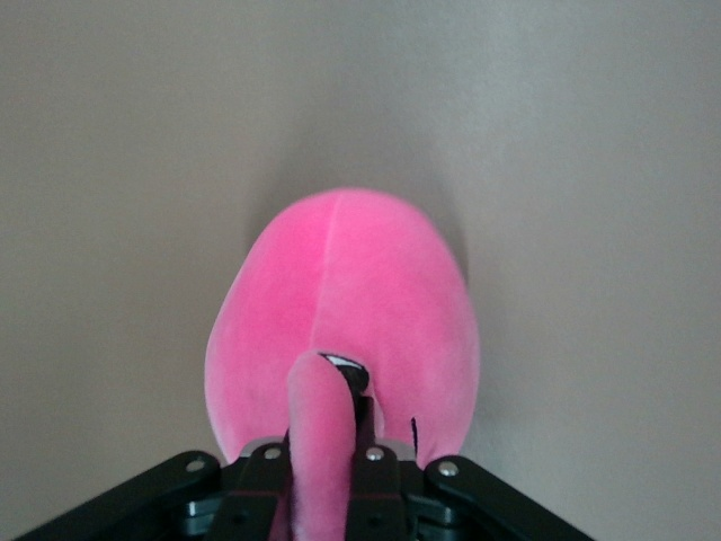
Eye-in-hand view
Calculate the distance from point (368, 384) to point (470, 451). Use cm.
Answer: It comes to 13.8 centimeters.
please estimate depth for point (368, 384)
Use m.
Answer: Roughly 0.170 meters.
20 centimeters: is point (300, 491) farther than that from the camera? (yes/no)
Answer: No.
